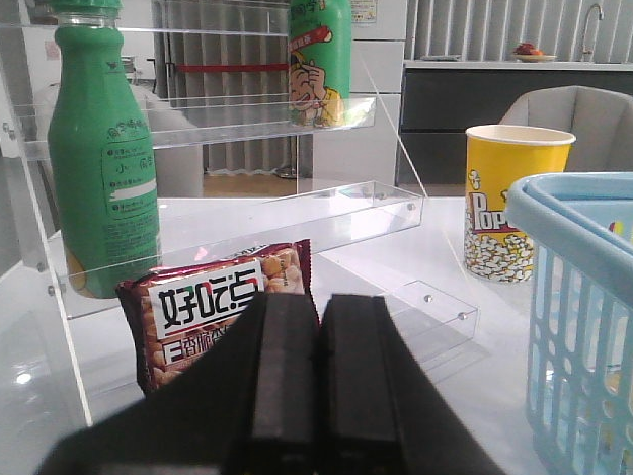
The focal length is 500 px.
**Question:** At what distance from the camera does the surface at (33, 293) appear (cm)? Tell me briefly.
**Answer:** Along the camera's viewing axis, the surface at (33, 293) is 58.0 cm out.

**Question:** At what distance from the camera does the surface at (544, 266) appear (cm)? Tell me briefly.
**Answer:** Along the camera's viewing axis, the surface at (544, 266) is 31.1 cm out.

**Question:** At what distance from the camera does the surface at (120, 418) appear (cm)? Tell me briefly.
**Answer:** Along the camera's viewing axis, the surface at (120, 418) is 6.7 cm out.

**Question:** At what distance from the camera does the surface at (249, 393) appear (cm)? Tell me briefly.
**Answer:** Along the camera's viewing axis, the surface at (249, 393) is 7.8 cm out.

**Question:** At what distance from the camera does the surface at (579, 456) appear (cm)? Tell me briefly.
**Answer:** Along the camera's viewing axis, the surface at (579, 456) is 29.8 cm out.

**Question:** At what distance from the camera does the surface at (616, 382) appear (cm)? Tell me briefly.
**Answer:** Along the camera's viewing axis, the surface at (616, 382) is 25.6 cm out.

